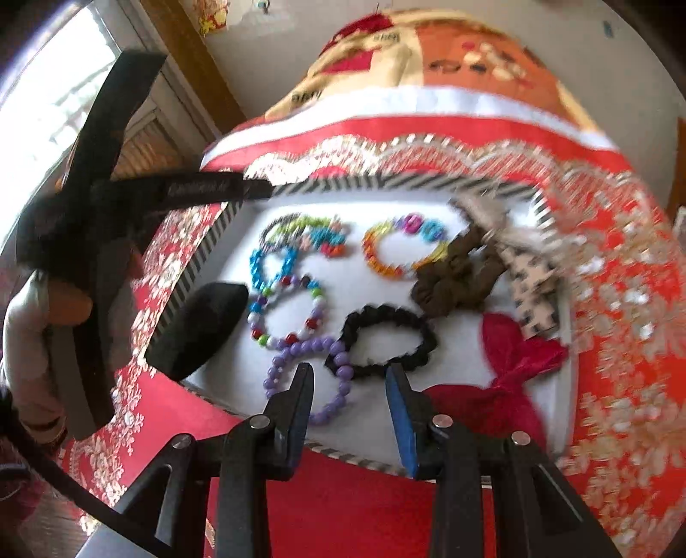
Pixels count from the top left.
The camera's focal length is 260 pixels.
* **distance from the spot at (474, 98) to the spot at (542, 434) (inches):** 13.5
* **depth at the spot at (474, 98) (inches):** 8.6
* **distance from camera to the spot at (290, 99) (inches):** 12.9
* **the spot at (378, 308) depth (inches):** 7.1
